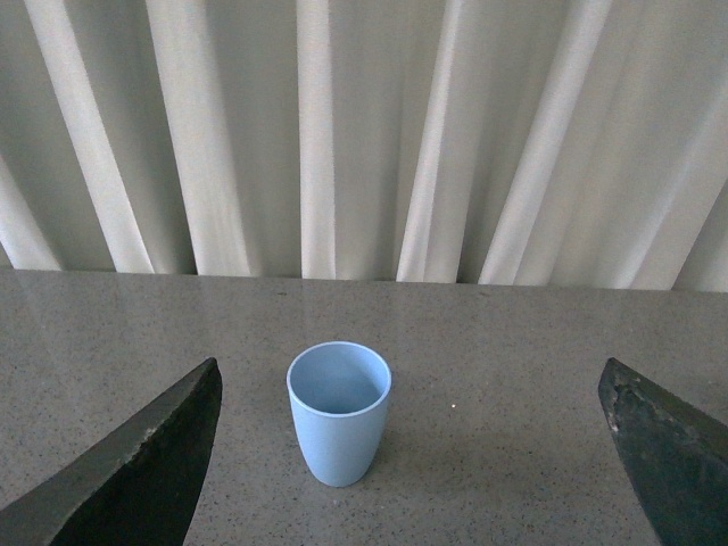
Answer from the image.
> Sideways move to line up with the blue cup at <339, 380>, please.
I'd say 1 in to the left.
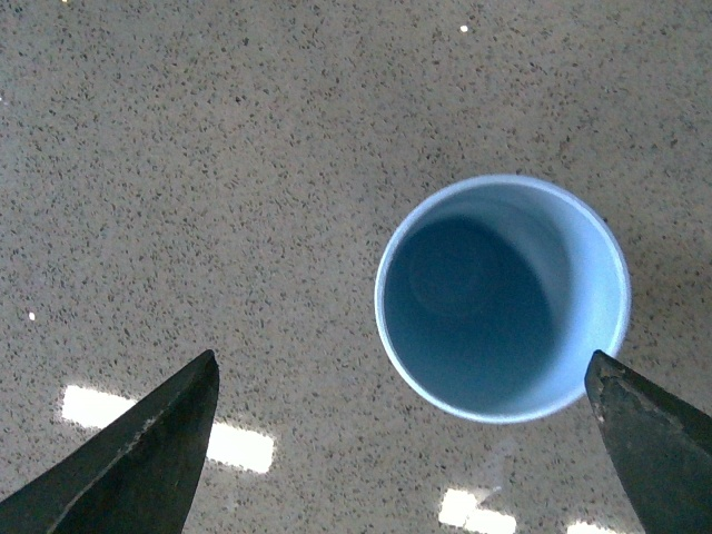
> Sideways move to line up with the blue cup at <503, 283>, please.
I'd say 3 in to the right.
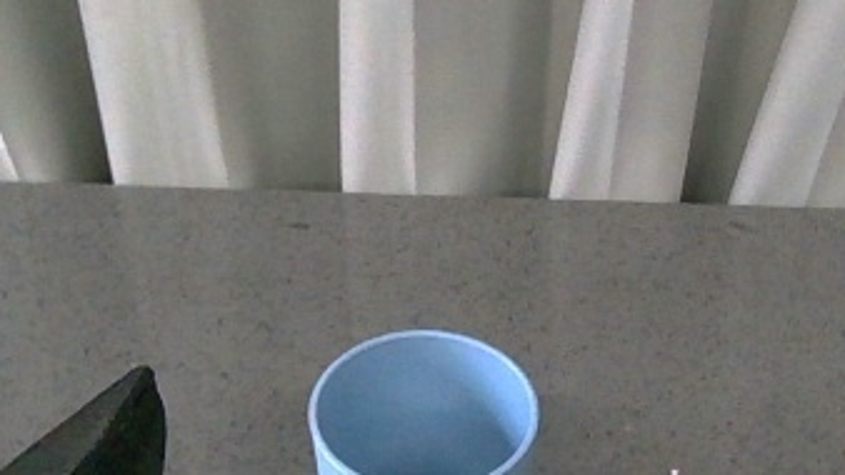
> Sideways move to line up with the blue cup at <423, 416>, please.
I'd say 1 in to the left.
